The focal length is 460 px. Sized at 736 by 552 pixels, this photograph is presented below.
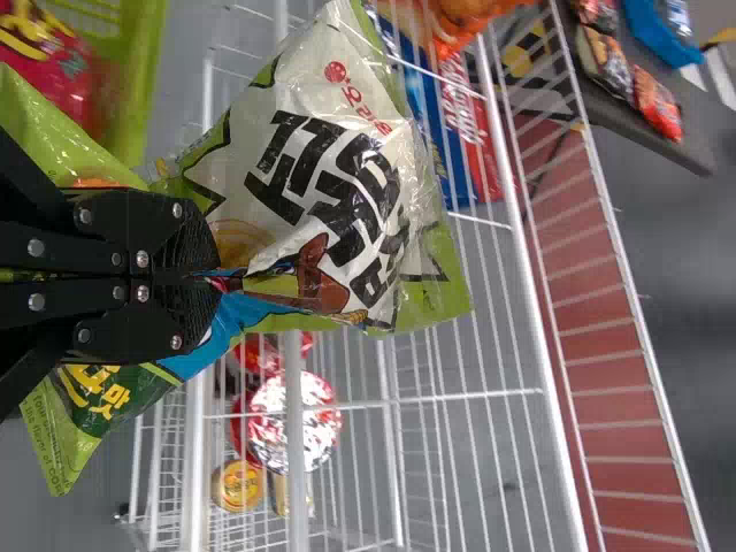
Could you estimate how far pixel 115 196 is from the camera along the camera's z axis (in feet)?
0.408

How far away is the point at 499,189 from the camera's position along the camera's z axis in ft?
1.627

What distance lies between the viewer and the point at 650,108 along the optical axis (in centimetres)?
114.1

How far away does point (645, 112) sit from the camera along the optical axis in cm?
114.6

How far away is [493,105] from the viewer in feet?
1.652

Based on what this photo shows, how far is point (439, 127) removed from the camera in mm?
493

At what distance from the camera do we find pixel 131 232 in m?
0.129

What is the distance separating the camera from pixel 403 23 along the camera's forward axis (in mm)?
508
